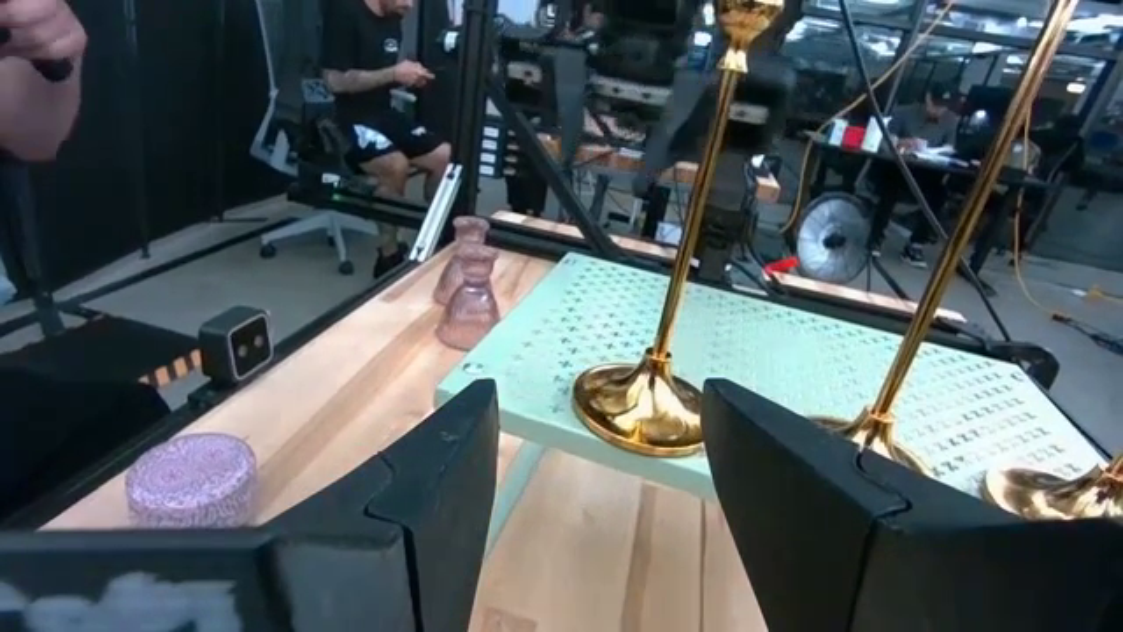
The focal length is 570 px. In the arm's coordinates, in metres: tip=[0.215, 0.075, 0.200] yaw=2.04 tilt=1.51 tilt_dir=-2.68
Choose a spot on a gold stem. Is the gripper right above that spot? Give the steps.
Gold stem: at (641, 402)
Going straight down, the gripper lands: below the picture
Error right in the picture: about 0.033 m
Error up in the picture: about 0.116 m
Picture right, in the arm's axes = (cos(yaw), sin(yaw)) = (cos(2.04), sin(2.04)) = (-0.452, 0.892)
Picture up, in the arm's axes = (-sin(yaw), cos(yaw)) = (-0.892, -0.452)
Move = error right * picture right + error up * picture up = 0.033 * (-0.452, 0.892) + 0.116 * (-0.892, -0.452) = (-0.118, -0.023) m
Goal = tip + move = (0.215, 0.075) + (-0.118, -0.023) = (0.097, 0.052) m
Length of the move = sqrt((-0.118)^2 + (-0.023)^2) = 0.120 m
Lined up (within 0.02 m)? 0.120 >= 0.02, so no
